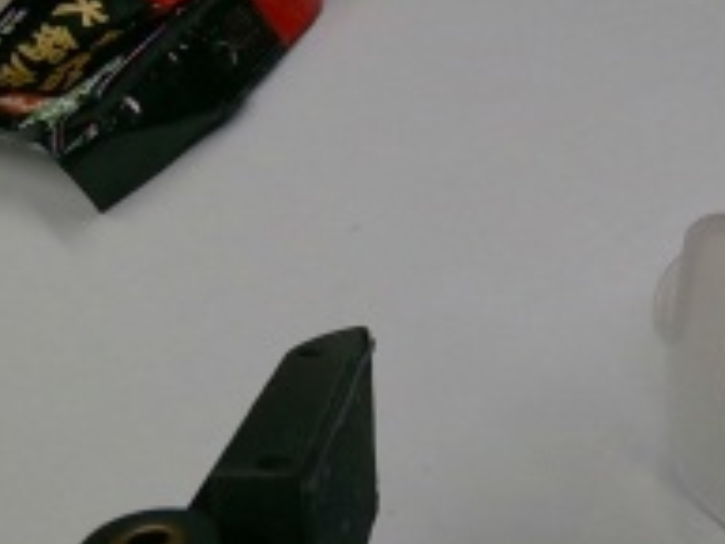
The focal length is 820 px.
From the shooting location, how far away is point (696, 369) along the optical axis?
0.126 m

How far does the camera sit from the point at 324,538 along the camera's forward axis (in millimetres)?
76

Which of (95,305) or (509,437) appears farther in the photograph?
(95,305)

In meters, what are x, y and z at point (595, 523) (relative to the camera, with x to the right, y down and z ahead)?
(0.051, 0.055, 0.172)

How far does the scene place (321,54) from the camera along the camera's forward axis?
1.080 ft

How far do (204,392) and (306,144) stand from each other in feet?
0.342

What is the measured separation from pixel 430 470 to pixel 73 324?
0.389 ft

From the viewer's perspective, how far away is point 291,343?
0.746 ft

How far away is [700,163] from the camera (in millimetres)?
246

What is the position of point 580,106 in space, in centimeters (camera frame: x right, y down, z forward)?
(7.5, -5.7, 27.7)

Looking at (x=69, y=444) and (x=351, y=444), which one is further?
(x=69, y=444)

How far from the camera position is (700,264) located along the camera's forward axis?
0.108 m

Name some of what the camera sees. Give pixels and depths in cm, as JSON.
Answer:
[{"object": "packet", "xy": [46, 9], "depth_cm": 34.4}]

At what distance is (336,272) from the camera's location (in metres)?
0.244

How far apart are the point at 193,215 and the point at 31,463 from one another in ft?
0.303

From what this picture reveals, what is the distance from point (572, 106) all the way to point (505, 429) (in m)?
0.132

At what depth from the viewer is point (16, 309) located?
25.8 cm

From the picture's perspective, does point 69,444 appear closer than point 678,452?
No
